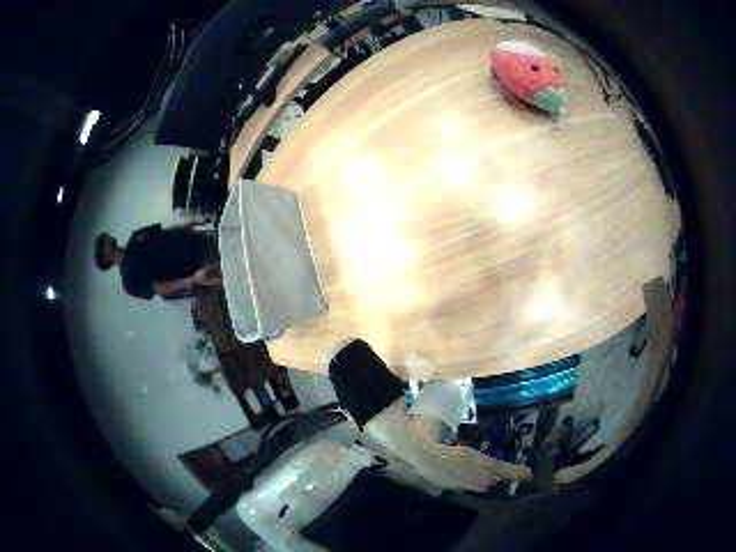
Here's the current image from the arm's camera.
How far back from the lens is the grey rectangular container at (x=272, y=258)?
Roughly 12.4 in.

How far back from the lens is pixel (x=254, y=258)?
Roughly 11.1 in.

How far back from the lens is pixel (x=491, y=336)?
Roughly 8.1 in.

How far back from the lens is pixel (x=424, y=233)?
Roughly 10.0 in.

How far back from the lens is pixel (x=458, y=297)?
Roughly 9.1 in.

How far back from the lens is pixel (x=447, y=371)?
Roughly 9.6 in.

